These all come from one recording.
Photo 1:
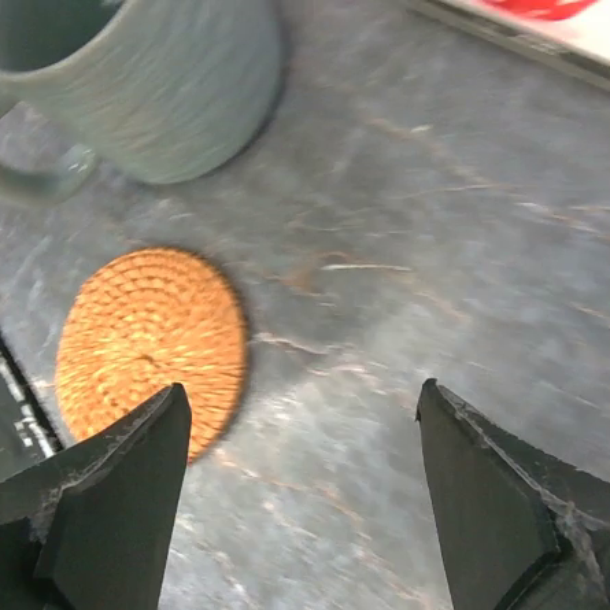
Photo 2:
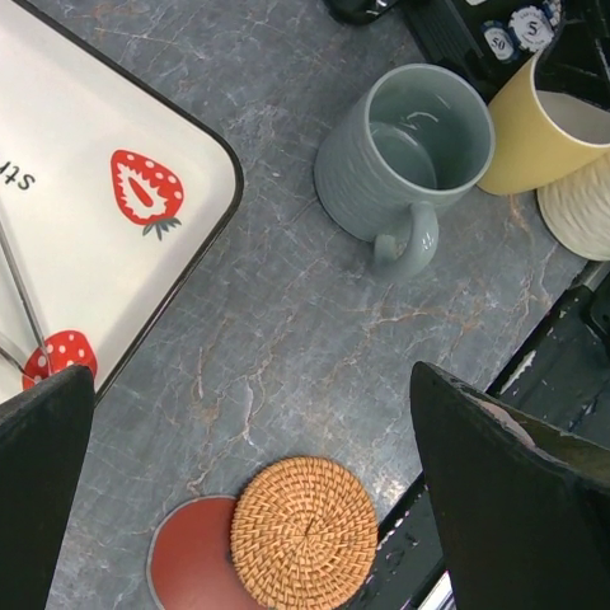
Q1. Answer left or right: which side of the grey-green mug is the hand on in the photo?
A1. left

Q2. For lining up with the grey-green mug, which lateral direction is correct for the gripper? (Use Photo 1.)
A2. left

